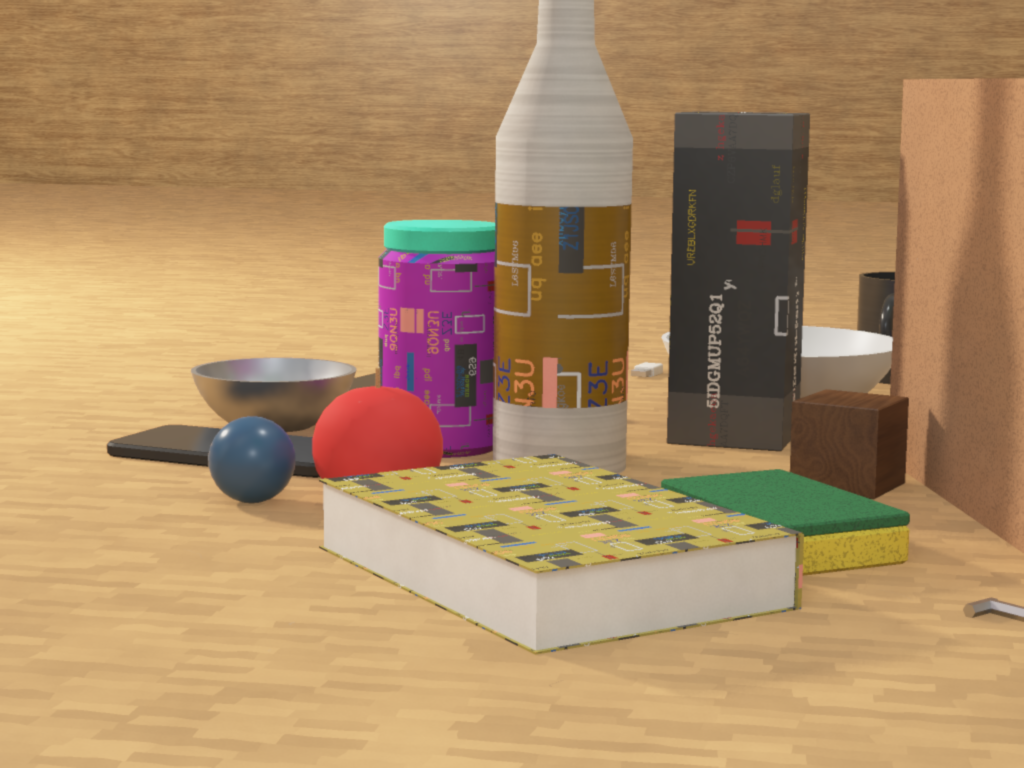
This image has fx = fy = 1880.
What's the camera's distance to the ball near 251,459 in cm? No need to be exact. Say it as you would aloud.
Ninety-four centimetres.

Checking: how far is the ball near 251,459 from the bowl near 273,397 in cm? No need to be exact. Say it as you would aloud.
Nineteen centimetres.

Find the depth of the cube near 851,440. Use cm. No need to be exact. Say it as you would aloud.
Ninety-nine centimetres.

